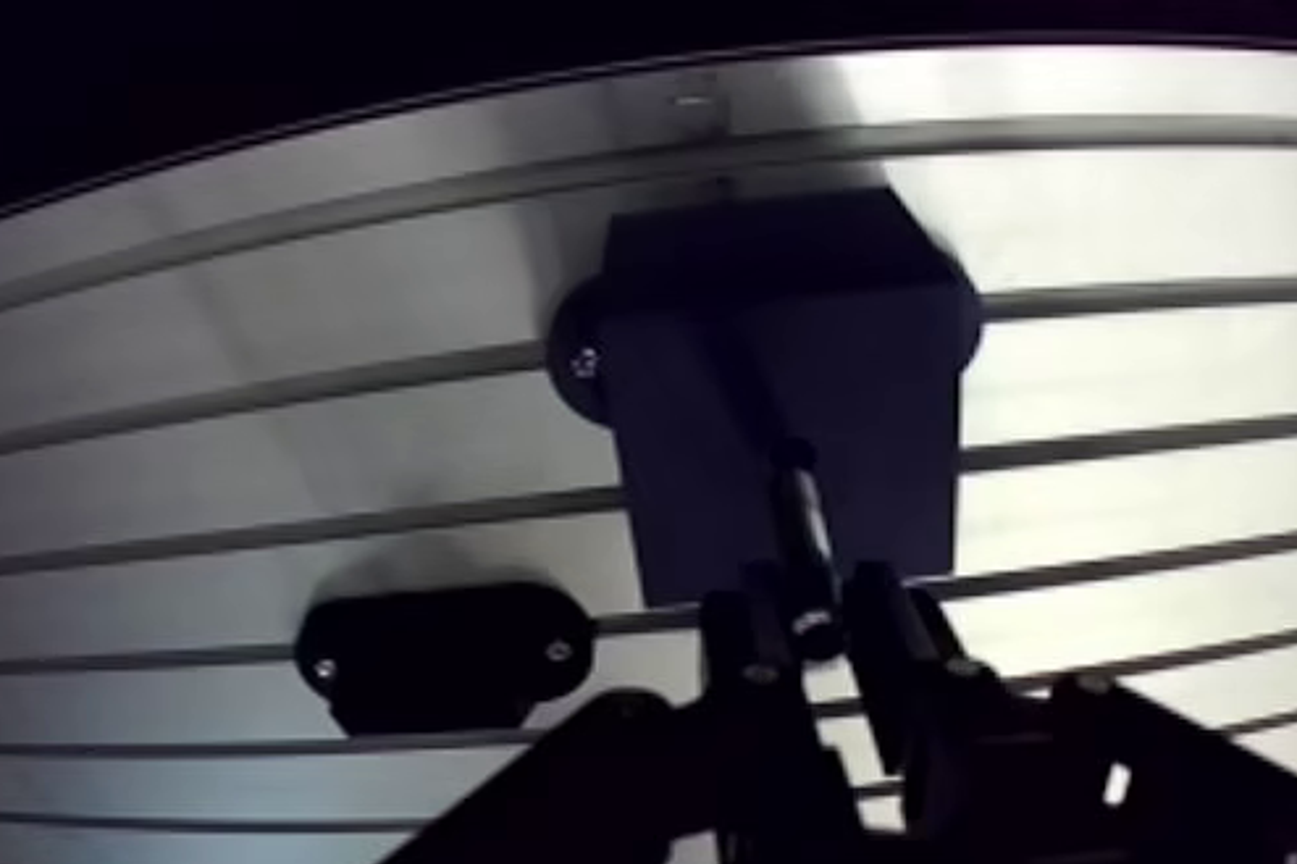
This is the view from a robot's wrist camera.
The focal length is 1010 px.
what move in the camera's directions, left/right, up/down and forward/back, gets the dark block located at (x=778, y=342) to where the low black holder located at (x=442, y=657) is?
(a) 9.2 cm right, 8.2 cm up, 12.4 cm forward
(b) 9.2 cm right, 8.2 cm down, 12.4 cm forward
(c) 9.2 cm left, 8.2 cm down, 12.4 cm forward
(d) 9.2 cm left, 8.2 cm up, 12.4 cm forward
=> c
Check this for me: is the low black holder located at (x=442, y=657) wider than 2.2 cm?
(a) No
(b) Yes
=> b
